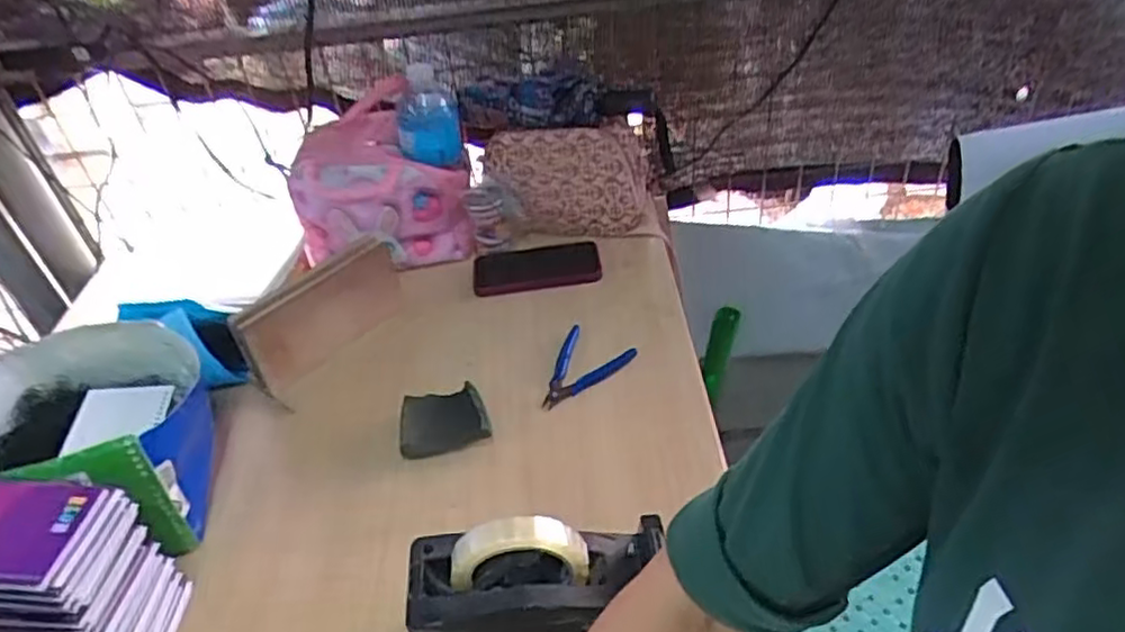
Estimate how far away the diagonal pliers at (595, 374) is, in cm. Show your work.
Edges: (577, 325), (545, 409)
True span across the line of sight ≈ 10.4 cm
Apparent span = √((577 − 545)² + (409 − 325)²) = 90 px
Focal length ≈ 750 px
Distance from the camera = focal length × true span ÷ apparent span = 750 × 10.4 ÷ 90 = 86.7 cm
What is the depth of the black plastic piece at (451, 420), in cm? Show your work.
Edges: (398, 437), (489, 416)
True span across the line of sight ≈ 10.1 cm
Apparent span = √((489 − 398)² + (437 − 416)²) = 93 px
Distance from the camera = focal length × true span ÷ apparent span = 750 × 10.1 ÷ 93 = 81.5 cm
